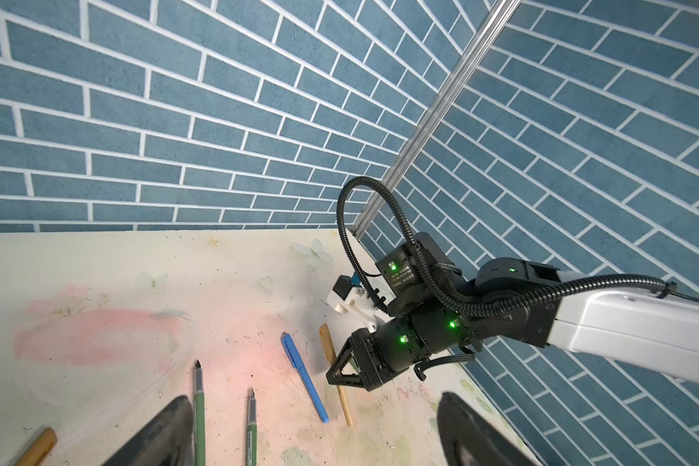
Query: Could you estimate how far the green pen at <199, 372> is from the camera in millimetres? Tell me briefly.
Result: Around 346 mm.
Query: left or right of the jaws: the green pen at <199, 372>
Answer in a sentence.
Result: That's left.
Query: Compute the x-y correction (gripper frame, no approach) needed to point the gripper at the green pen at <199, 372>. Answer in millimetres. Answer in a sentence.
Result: You'd move 151 mm left and 204 mm down.
